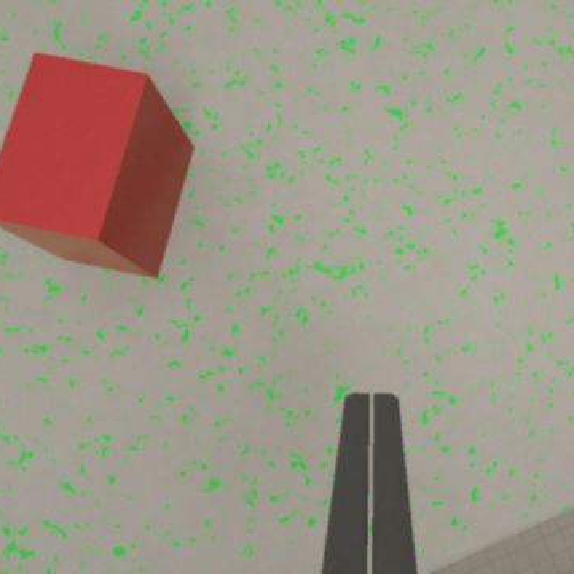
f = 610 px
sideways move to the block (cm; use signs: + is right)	-7.9
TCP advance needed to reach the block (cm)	5.3
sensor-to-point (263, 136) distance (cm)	22.8
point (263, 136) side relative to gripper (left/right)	left
